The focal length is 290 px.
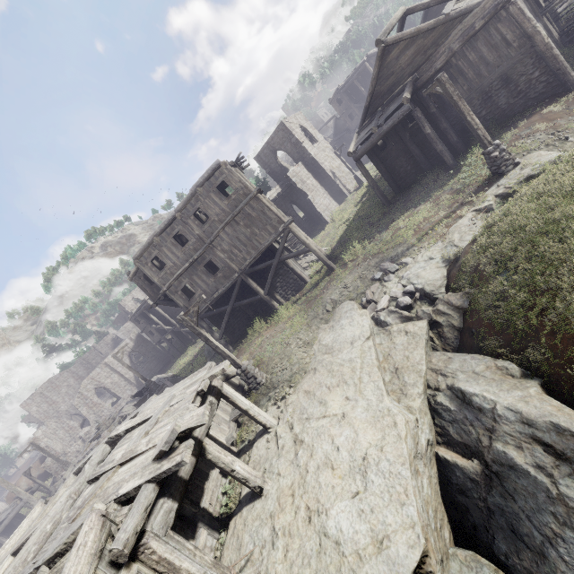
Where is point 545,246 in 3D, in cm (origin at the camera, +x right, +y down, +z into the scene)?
(646, -102, 717)

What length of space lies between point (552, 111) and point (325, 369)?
53.1ft

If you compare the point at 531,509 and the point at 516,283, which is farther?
the point at 516,283

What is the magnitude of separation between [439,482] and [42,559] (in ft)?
26.8

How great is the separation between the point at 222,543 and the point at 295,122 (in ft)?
122

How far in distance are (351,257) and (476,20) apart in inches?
510

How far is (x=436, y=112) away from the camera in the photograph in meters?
17.0

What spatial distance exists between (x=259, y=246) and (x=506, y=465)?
16.3 metres

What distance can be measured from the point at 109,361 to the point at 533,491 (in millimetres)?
51795

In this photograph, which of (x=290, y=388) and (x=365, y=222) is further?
(x=365, y=222)

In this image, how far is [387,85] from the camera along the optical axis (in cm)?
1759

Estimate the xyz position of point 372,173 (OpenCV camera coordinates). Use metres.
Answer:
(10.55, -13.97, 35.34)

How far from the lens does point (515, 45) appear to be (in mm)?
13812

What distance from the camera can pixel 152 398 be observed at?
959cm

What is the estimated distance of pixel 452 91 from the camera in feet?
37.2

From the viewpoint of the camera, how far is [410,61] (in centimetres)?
1628

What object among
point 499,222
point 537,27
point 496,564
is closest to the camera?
point 496,564

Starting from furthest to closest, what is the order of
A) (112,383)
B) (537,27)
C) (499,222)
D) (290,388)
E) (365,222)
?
(112,383) → (365,222) → (537,27) → (290,388) → (499,222)

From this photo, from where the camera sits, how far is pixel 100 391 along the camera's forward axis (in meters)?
59.9

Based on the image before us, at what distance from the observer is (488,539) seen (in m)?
5.80

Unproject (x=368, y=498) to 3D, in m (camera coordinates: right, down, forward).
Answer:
(1.57, 4.09, 5.56)

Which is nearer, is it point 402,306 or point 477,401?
point 477,401

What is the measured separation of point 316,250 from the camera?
19.3m
